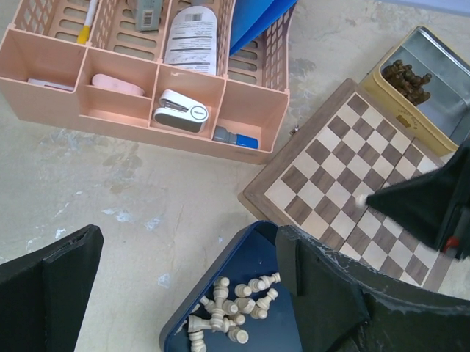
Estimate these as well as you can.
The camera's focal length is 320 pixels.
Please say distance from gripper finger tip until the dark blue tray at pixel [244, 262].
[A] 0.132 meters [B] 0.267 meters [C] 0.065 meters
[B] 0.267 meters
